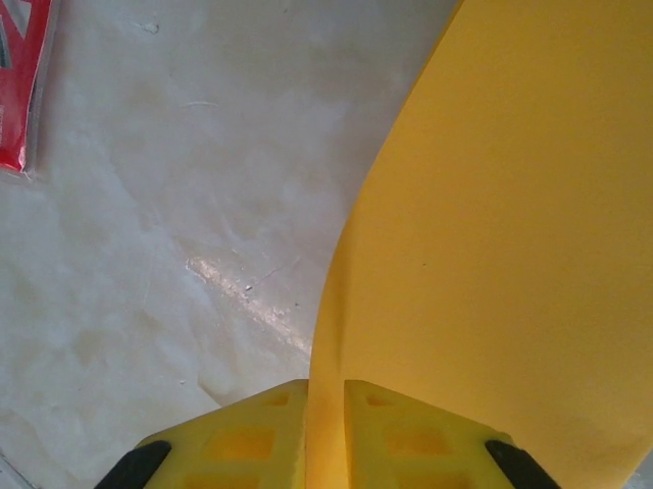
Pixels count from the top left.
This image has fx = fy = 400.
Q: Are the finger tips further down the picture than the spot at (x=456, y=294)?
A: Yes.
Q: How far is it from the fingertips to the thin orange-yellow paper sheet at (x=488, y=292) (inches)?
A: 2.0 inches.
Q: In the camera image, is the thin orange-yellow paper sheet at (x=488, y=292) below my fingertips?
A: No.
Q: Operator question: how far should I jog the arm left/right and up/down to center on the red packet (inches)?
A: Left: 4.2 inches, up: 3.3 inches.
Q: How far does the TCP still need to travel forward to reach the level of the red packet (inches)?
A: 3.7 inches.
